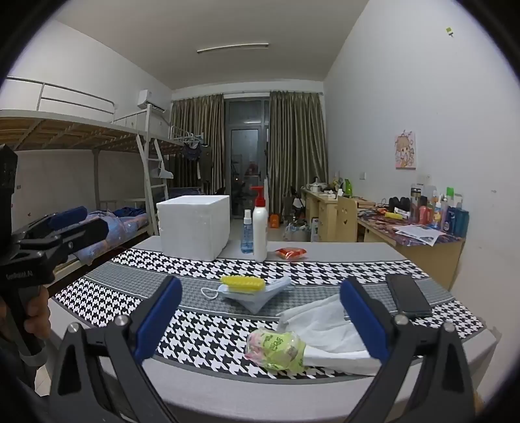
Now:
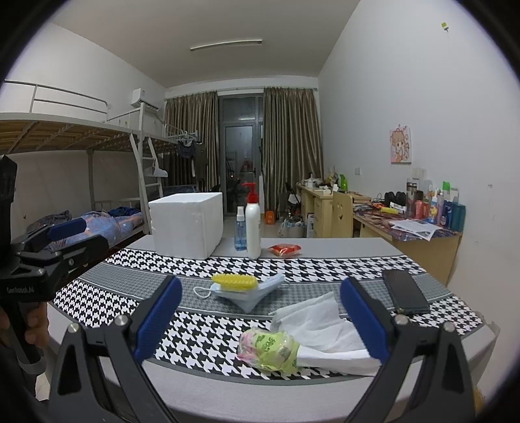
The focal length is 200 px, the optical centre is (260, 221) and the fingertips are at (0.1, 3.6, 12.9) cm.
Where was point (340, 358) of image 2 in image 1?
[345, 357]
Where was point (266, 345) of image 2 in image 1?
[274, 344]
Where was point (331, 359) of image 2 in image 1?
[336, 359]
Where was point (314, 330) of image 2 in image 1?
[320, 331]
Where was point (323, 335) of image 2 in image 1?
[329, 335]
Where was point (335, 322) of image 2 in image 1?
[341, 324]
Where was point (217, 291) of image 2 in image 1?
[224, 292]
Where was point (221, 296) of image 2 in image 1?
[229, 297]
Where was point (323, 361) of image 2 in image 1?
[328, 361]
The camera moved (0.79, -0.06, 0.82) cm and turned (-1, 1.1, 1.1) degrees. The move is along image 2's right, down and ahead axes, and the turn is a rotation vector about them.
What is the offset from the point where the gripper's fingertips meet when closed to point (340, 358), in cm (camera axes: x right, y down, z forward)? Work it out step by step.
In image 1: (345, 357)
Lens distortion: too large to triangulate
Estimated depth ≈ 16.9 cm
Right of the camera ≈ 8.8 cm
Down from the camera ≈ 15.0 cm
Offset = (right, down, depth) - fingertips = (8.8, 15.0, 16.9) - (0.1, 3.6, 12.9) = (8.7, 11.4, 4.0) cm
Between the fingers? no
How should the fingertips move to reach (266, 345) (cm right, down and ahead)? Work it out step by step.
In image 1: (274, 344)
Lens distortion: too large to triangulate
Estimated depth ≈ 19.4 cm
Right of the camera ≈ 0.7 cm
Down from the camera ≈ 13.9 cm
Offset = (right, down, depth) - fingertips = (0.7, 13.9, 19.4) - (0.1, 3.6, 12.9) = (0.6, 10.3, 6.5) cm
Between the fingers? no
